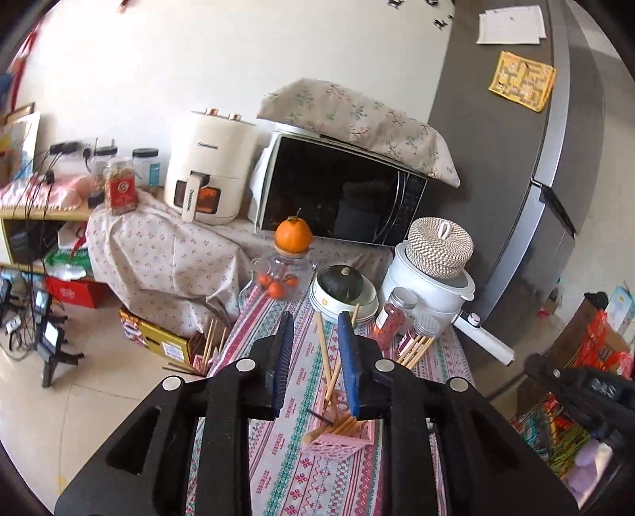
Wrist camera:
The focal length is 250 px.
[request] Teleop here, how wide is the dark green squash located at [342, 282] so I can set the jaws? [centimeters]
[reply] Just about 10.8 centimetres.
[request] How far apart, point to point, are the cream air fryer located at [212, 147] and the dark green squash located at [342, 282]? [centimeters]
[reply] About 45.7 centimetres, straight-line.
